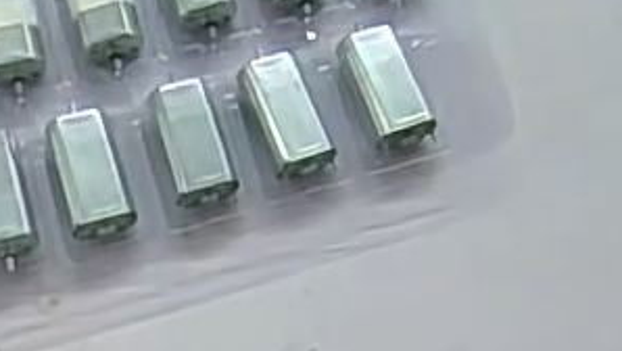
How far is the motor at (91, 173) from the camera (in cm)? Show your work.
Opposite edges: (67, 113), (108, 236)
Real size ≈ 3.0 cm
Size in pixels = √((108 − 67)² + (236 − 113)²) = 130 px
Focal length ≈ 1170 px
Distance from the camera = focal length × real size ÷ size in pixels = 1170 × 3.0 ÷ 130 = 27.0 cm
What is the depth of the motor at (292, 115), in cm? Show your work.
Opposite edges: (258, 56), (312, 173)
Real size ≈ 3.1 cm
Size in pixels = √((312 − 258)² + (173 − 56)²) = 129 px
Distance from the camera = focal length × real size ÷ size in pixels = 1170 × 3.1 ÷ 129 = 28.1 cm
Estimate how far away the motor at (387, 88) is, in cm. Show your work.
Opposite edges: (356, 30), (410, 143)
Real size ≈ 3.0 cm
Size in pixels = √((410 − 356)² + (143 − 30)²) = 125 px
Distance from the camera = focal length × real size ÷ size in pixels = 1170 × 3.0 ÷ 125 = 28.1 cm
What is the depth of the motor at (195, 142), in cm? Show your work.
Opposite edges: (177, 81), (210, 203)
Real size ≈ 3.0 cm
Size in pixels = √((210 − 177)² + (203 − 81)²) = 126 px
Distance from the camera = focal length × real size ÷ size in pixels = 1170 × 3.0 ÷ 126 = 27.9 cm
